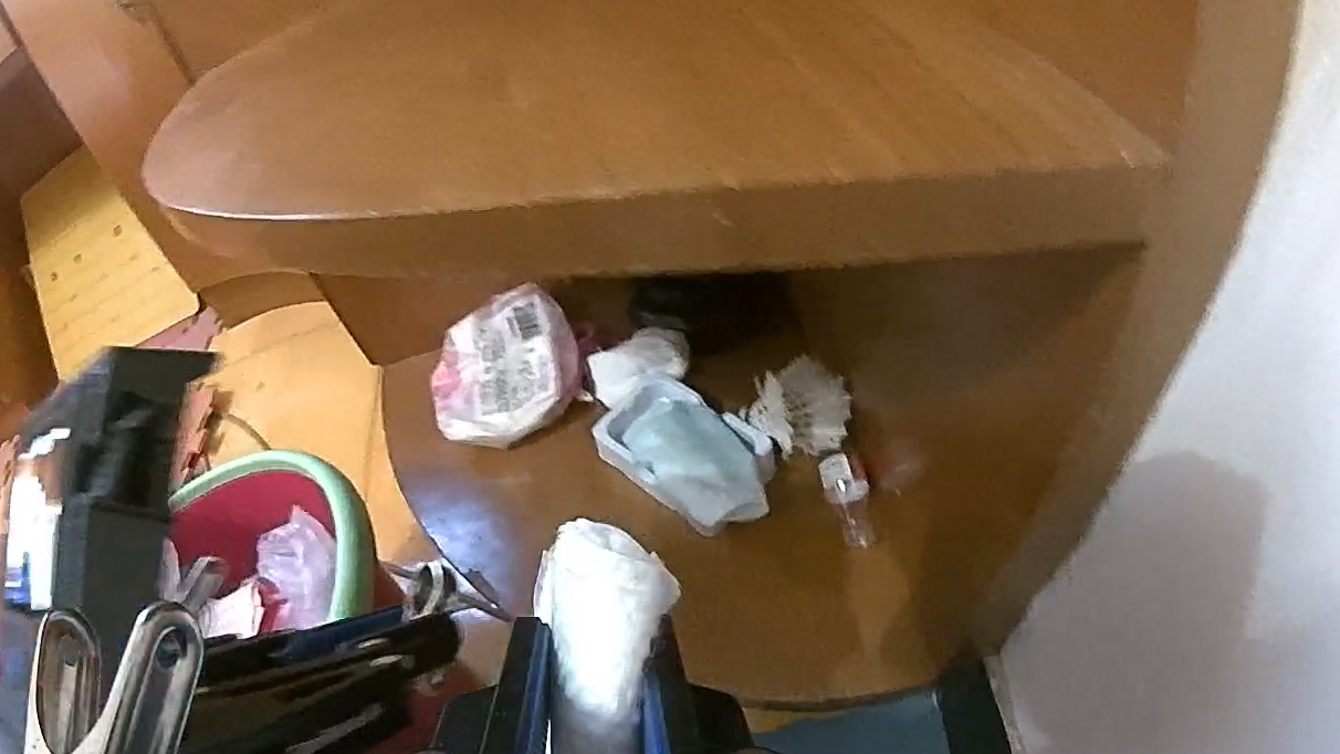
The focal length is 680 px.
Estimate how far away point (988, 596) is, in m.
0.263
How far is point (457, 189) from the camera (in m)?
0.143
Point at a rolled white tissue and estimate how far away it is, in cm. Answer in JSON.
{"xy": [603, 693], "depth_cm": 10.8}
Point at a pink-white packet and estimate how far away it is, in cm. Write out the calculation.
Pixel: (503, 365)
Edge pixels: (434, 410), (573, 332)
Apparent size = √((573 − 434)² + (410 − 332)²) = 159 px
Real size ≈ 13.2 cm
Depth = focal length × real size / apparent size = 680 × 13.2 / 159 = 56.5 cm
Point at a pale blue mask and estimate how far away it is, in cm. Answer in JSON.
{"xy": [691, 459], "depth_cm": 43.4}
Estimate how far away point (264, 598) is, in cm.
37.2
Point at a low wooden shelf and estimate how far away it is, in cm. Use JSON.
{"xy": [818, 605], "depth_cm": 40.1}
